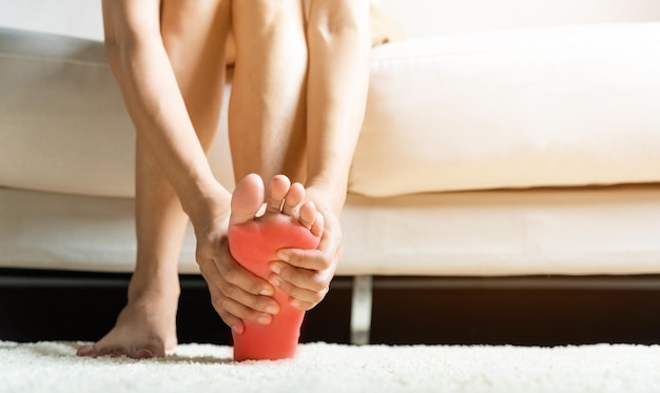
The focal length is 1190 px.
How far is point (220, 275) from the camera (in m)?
1.203
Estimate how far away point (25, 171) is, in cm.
161.7
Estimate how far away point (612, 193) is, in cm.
159.9
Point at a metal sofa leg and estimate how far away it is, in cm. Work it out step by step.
Location: (361, 310)
Edges: (360, 345), (363, 276)
Size in the image = √((363 - 360)² + (345 - 276)²) = 69 px
Real size ≈ 9.5 cm
Distance = focal length × real size / size in the image = 1190 × 9.5 / 69 = 163.8 cm
